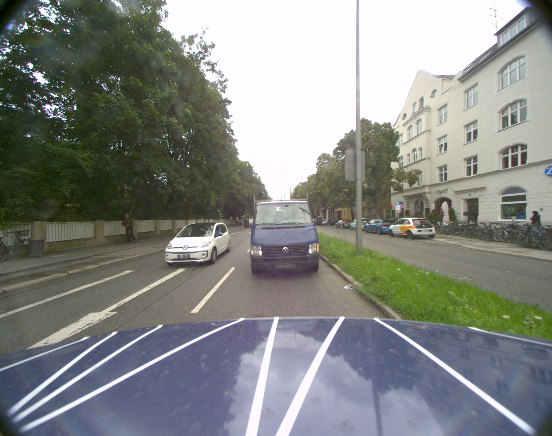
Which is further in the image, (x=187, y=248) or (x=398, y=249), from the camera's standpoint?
(x=398, y=249)

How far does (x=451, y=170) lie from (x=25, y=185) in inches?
1299

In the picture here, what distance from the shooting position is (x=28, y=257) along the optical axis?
770cm

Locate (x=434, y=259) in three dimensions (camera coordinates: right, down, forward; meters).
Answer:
(6.33, 1.59, 7.80)

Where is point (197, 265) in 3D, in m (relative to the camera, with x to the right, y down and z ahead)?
(-2.59, 1.46, 6.30)

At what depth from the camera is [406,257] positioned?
26.8ft

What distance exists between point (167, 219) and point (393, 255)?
18.8 meters

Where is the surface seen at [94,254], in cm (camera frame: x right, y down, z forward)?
(-881, 166, 936)

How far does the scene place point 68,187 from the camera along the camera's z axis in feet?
27.4

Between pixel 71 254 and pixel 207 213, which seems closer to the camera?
pixel 71 254

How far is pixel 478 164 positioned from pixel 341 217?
135ft

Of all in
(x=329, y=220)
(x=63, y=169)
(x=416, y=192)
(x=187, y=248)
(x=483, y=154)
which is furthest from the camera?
(x=329, y=220)

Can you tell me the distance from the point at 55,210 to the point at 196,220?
1557 cm

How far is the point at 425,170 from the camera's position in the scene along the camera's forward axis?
81.6 feet

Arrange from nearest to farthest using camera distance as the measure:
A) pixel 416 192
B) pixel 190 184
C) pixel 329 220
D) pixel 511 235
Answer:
1. pixel 511 235
2. pixel 190 184
3. pixel 416 192
4. pixel 329 220

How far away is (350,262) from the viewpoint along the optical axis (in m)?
5.89

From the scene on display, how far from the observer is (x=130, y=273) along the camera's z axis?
6583 millimetres

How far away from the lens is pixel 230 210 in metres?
46.6

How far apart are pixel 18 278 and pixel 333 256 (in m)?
9.83

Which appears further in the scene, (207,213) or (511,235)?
(207,213)

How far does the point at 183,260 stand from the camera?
245 inches

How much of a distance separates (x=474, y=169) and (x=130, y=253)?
31688mm

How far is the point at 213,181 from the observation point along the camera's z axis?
1796 cm
